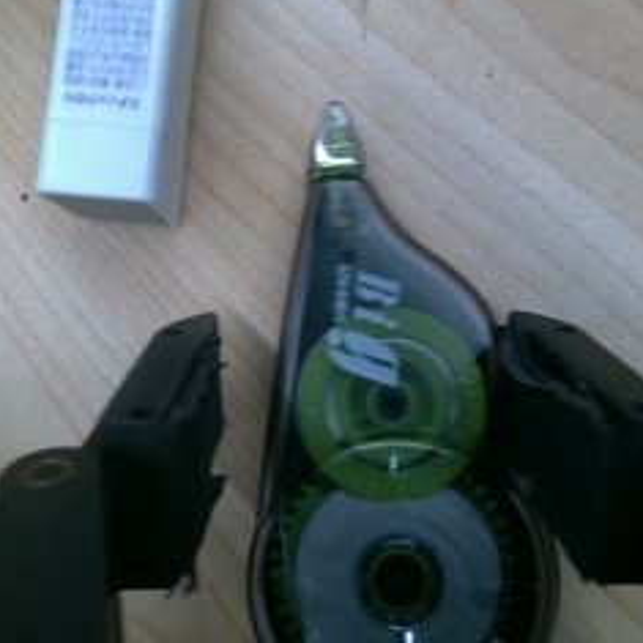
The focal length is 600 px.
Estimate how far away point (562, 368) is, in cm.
7.6
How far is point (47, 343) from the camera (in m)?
0.111
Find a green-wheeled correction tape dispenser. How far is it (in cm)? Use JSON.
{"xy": [389, 439], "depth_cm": 8.3}
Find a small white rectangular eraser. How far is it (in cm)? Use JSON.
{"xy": [121, 88], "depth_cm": 9.4}
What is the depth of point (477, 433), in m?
0.083
